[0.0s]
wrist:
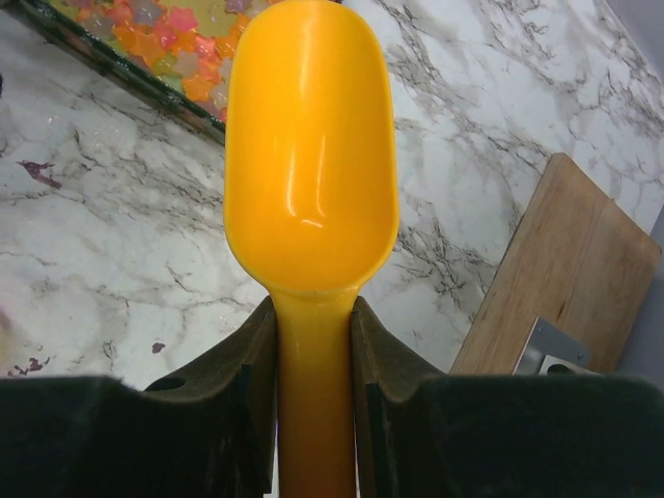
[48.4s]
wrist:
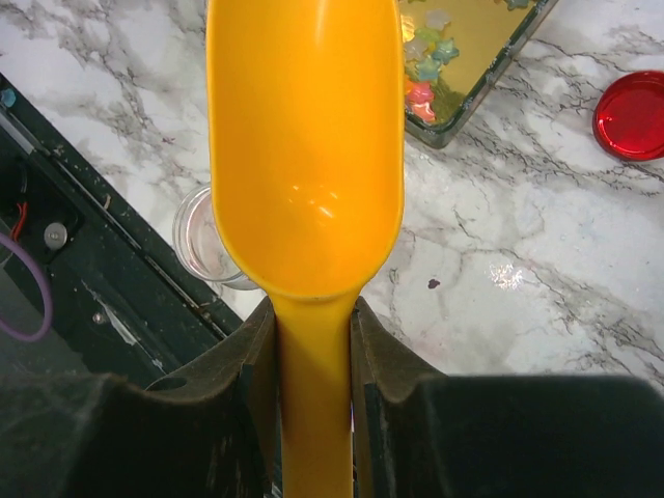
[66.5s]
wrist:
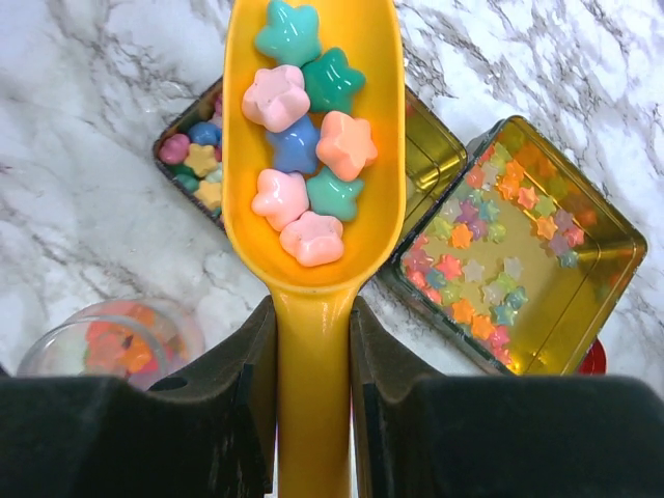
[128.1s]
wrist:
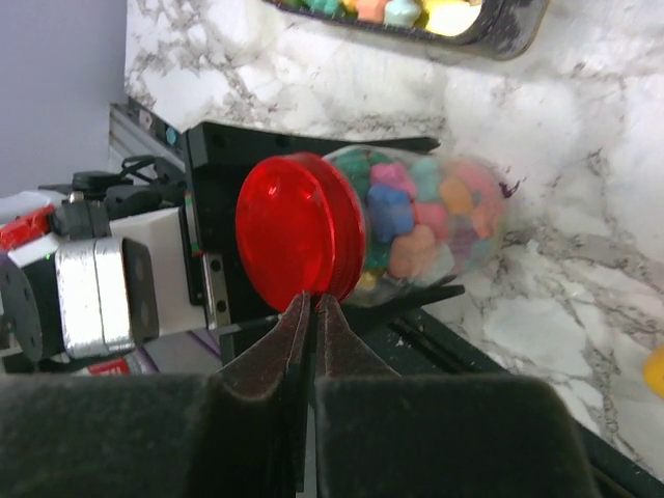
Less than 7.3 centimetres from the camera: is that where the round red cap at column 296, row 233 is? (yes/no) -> no
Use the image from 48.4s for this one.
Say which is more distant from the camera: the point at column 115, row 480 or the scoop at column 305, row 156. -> the scoop at column 305, row 156
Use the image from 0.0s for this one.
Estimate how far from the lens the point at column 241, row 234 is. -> I'd estimate 13.2 centimetres.
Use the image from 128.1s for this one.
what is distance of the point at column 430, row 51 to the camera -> Roughly 24.5 centimetres.
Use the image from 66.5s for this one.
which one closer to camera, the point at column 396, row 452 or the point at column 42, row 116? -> Closer: the point at column 396, row 452
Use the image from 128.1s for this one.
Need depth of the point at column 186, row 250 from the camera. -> 19.6 centimetres.
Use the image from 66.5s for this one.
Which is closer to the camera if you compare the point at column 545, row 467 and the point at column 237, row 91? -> The point at column 545, row 467 is nearer.
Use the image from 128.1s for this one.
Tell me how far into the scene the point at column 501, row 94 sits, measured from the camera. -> It's roughly 21.9 centimetres from the lens.
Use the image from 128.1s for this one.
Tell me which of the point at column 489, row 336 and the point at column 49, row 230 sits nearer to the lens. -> The point at column 49, row 230 is nearer.
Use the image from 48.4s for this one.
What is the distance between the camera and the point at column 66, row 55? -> 44.3 centimetres.
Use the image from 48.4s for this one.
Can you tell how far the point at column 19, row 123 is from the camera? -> Close to 47.1 centimetres.
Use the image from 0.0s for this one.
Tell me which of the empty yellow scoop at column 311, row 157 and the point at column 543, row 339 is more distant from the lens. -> The point at column 543, row 339 is deeper.
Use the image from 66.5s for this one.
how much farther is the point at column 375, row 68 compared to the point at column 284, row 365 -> The point at column 375, row 68 is 2.0 centimetres farther back.
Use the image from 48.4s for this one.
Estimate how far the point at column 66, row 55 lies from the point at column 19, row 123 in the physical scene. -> Roughly 10.4 centimetres in a straight line.
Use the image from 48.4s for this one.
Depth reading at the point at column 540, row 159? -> Estimated at 31.8 centimetres.
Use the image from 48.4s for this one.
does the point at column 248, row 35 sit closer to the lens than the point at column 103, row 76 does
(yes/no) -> yes
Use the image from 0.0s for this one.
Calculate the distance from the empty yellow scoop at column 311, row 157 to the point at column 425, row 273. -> roughly 28.0 centimetres
